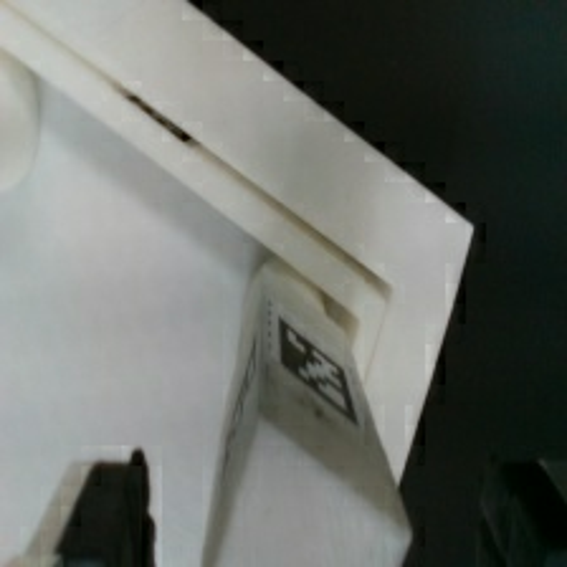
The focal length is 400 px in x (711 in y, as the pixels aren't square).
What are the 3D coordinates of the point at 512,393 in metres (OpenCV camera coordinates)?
(0.094, 0.027, 0.168)

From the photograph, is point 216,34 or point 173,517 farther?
point 173,517

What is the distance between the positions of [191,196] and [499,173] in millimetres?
119

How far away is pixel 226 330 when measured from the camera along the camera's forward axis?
0.513 feet

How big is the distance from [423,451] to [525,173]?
0.244 feet

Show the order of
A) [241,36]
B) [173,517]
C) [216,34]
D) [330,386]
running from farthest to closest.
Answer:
1. [173,517]
2. [241,36]
3. [216,34]
4. [330,386]

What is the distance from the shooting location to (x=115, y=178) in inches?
5.77

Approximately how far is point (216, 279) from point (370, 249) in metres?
0.060

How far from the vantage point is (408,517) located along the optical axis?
0.572 ft

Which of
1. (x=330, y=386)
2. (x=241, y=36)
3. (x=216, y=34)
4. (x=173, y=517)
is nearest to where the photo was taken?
(x=330, y=386)

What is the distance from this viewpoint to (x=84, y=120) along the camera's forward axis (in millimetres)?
143

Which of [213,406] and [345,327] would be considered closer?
[345,327]

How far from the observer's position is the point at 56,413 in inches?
6.21

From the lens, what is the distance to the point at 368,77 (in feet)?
0.487

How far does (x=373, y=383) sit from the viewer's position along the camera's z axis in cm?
13.5

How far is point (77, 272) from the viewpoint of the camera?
151 mm

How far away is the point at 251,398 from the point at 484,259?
0.395ft

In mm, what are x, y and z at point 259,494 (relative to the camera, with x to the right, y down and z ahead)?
(-5, 21, 69)

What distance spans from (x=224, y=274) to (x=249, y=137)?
0.133 ft

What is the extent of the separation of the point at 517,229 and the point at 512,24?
4.4 centimetres

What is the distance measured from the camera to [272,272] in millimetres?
136

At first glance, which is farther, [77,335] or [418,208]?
[77,335]

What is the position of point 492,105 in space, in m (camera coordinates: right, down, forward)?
(0.078, -0.037, 0.152)
